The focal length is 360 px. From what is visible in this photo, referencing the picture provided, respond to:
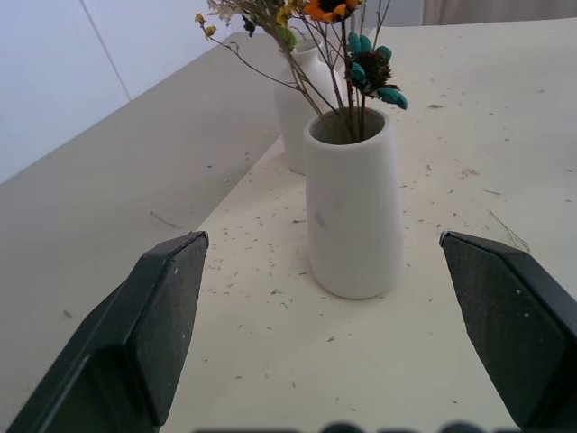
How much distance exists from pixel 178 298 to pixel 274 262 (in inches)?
9.88

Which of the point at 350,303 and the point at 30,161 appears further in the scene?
the point at 30,161

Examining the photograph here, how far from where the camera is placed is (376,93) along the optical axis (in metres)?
0.212

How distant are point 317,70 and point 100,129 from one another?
46.4 centimetres

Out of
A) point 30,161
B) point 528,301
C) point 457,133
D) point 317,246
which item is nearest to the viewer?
point 528,301

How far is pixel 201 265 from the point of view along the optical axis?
101 millimetres

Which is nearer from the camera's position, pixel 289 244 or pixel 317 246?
pixel 317 246

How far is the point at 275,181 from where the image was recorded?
0.424 metres

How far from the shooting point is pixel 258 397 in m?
0.243

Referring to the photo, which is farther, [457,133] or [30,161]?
[30,161]

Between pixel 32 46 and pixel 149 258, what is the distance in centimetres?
66.3

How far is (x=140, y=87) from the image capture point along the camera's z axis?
2.409ft

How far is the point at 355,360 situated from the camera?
0.821 ft

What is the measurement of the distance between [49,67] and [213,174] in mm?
373

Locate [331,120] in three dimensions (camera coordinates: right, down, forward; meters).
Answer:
(0.029, -0.068, 0.242)

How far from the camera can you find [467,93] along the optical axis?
0.502 metres

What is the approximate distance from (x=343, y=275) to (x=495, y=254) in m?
0.193

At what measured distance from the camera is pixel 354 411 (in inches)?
8.91

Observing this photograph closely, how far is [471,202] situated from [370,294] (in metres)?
0.152

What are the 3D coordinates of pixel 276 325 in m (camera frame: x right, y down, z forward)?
(-0.010, 0.084, 0.281)

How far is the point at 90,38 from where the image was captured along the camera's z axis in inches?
24.63

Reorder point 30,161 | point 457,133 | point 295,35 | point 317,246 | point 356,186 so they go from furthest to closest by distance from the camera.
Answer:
point 30,161 > point 457,133 > point 295,35 > point 317,246 > point 356,186

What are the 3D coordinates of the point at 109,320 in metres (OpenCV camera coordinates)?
(-0.032, 0.018, 0.062)
